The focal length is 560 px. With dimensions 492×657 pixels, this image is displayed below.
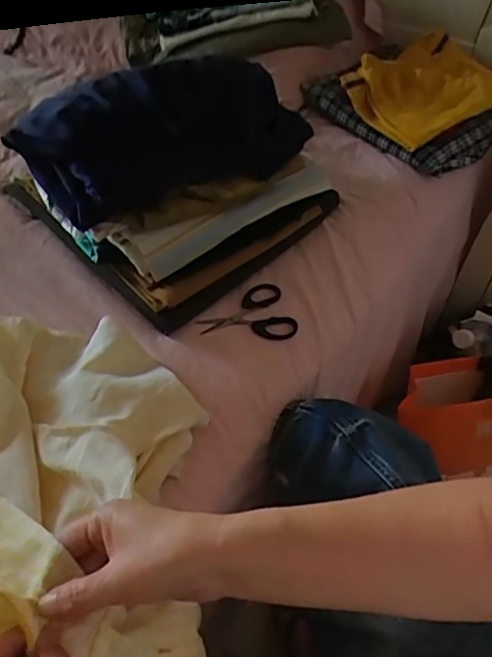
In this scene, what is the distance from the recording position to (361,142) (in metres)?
0.799

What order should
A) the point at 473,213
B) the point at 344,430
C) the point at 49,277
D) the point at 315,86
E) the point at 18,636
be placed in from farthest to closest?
the point at 473,213
the point at 315,86
the point at 49,277
the point at 344,430
the point at 18,636

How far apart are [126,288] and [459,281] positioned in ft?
2.111

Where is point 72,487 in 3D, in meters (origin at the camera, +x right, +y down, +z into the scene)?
(-0.132, 0.121, 0.424)

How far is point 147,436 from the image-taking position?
0.445 m

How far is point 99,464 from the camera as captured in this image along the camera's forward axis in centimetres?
40.6

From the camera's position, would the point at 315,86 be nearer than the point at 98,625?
No

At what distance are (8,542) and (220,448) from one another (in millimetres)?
202

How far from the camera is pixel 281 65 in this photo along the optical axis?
0.770 metres

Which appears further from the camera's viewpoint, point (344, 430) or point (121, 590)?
point (344, 430)

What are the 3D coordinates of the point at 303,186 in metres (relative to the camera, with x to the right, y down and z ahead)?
(0.068, -0.167, 0.653)

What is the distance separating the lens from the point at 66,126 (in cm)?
51.5

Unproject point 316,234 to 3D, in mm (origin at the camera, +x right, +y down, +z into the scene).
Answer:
(86, -115, 678)

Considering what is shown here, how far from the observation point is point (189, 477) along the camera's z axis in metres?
0.488

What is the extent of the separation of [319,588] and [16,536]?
0.197 meters

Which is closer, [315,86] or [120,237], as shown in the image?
[120,237]

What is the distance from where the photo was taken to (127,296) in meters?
0.571

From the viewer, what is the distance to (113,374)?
47.9 cm

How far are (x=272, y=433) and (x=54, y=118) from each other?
368mm

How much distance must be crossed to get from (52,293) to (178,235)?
5.78 inches

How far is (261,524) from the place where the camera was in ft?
1.059

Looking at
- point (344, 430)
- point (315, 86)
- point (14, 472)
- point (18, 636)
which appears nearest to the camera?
point (18, 636)

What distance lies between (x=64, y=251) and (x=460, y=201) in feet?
1.998
